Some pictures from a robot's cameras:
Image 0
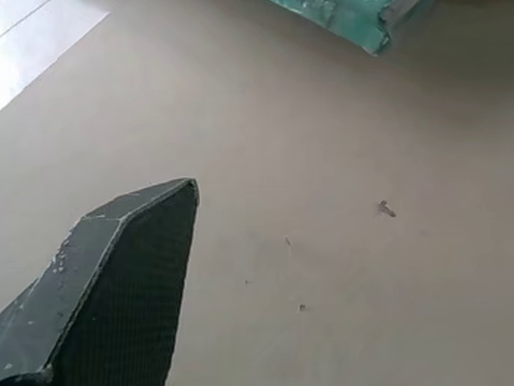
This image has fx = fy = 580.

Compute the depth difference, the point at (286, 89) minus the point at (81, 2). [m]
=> Looks like -0.046 m.
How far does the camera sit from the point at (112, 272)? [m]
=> About 0.072 m.
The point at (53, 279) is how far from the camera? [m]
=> The camera is 0.070 m from the point at (53, 279).
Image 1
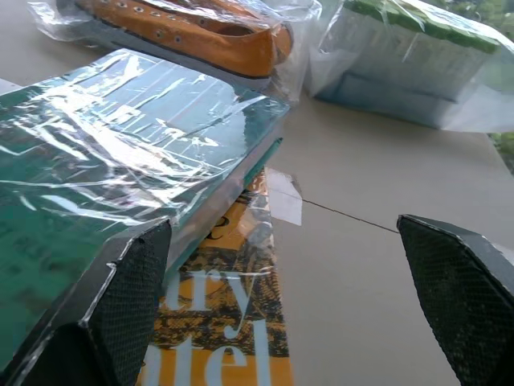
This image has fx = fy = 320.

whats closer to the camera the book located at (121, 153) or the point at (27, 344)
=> The point at (27, 344) is in front.
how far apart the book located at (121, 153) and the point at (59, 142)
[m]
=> About 0.028 m apart.
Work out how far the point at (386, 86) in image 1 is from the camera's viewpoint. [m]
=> Roughly 0.327 m.
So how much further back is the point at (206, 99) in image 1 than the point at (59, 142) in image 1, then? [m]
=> 0.036 m farther.
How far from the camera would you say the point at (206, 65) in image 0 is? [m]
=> I'd estimate 0.272 m.
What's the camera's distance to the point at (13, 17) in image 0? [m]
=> Around 0.301 m.
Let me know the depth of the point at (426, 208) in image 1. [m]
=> Depth: 0.265 m.
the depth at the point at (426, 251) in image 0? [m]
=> Its depth is about 0.204 m.
